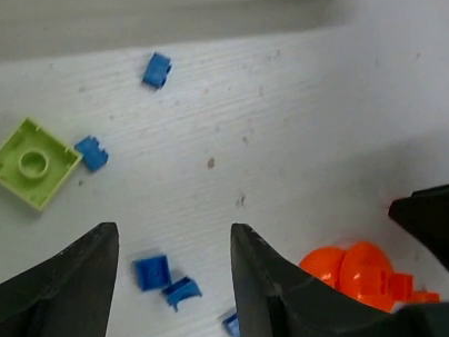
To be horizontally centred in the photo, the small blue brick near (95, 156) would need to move right.
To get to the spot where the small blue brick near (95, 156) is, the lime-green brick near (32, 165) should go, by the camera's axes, 1.0in to the right, 0.2in up and 0.7in forward.
